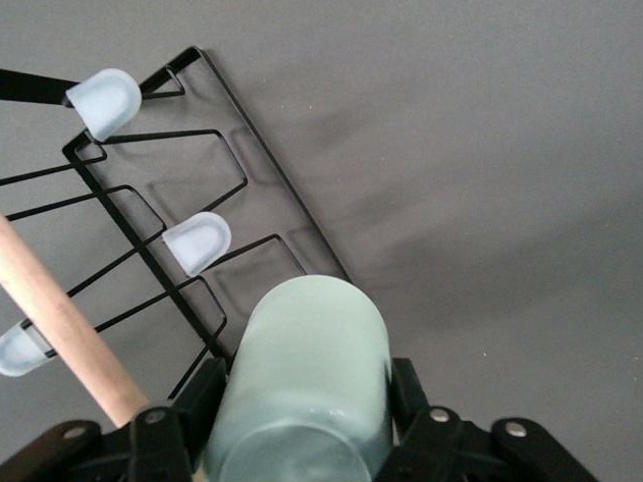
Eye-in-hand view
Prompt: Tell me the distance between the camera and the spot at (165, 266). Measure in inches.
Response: ~12.7 in

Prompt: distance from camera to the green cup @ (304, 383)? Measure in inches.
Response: ~4.8 in

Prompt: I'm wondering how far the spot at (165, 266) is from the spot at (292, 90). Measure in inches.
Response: ~6.8 in

